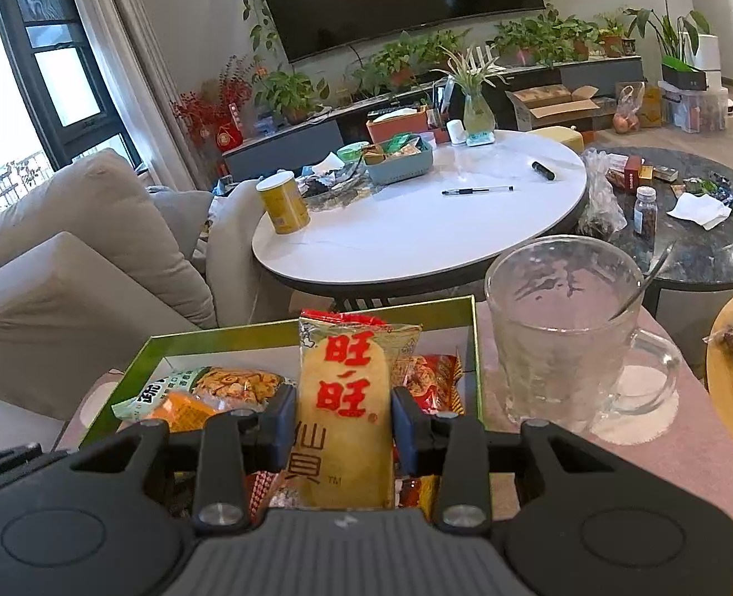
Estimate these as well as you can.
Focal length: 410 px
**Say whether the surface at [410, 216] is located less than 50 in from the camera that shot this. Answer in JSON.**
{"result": true}

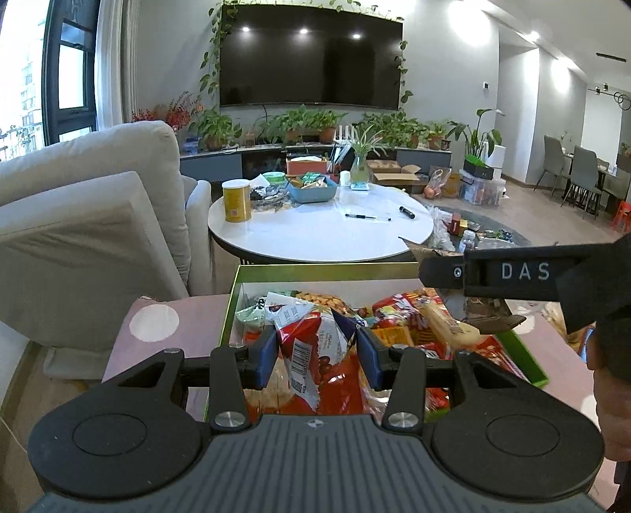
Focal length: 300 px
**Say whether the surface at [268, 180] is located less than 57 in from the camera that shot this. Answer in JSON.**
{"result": true}

